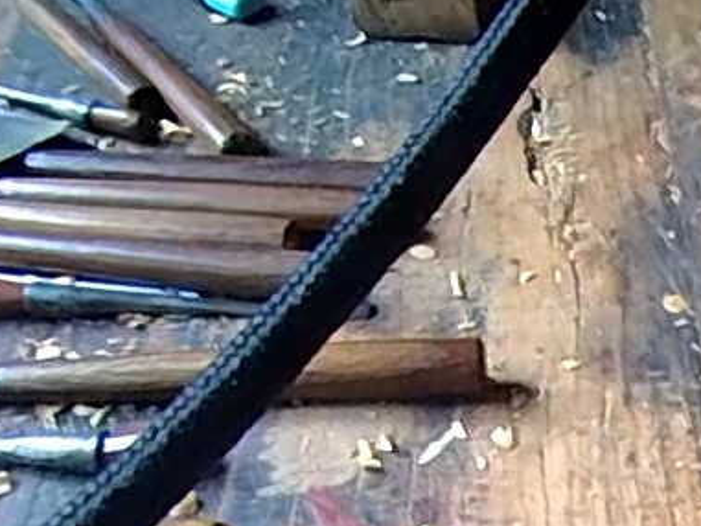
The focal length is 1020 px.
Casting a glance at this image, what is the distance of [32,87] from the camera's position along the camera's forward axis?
20.32 inches

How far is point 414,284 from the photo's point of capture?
37.3cm

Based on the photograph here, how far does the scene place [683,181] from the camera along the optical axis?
0.40m

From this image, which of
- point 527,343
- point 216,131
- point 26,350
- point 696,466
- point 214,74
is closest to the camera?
point 696,466

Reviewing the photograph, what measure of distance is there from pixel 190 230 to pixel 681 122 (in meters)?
0.21

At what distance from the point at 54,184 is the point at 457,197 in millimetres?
166

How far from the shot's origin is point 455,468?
0.31m

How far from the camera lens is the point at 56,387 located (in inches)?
13.73

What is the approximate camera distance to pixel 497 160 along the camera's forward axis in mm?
420

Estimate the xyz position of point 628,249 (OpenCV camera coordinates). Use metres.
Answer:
(0.102, -0.005, 0.372)

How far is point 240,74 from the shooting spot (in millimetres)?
506

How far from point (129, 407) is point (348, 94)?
0.20 meters

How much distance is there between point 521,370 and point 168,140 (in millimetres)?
214

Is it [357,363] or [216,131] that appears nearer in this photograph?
[357,363]

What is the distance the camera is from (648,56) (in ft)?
1.55

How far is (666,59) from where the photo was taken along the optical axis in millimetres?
468

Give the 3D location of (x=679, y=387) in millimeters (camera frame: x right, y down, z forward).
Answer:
(105, 40, 320)

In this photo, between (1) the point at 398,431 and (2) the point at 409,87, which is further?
(2) the point at 409,87

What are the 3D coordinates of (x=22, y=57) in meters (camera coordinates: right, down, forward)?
(-0.169, -0.106, 0.545)

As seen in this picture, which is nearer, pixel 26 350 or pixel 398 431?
pixel 398 431

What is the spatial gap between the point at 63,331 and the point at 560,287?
18.2cm

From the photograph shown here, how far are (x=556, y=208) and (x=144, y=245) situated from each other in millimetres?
158

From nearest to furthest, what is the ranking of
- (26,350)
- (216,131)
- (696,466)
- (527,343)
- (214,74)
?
(696,466) < (527,343) < (26,350) < (216,131) < (214,74)
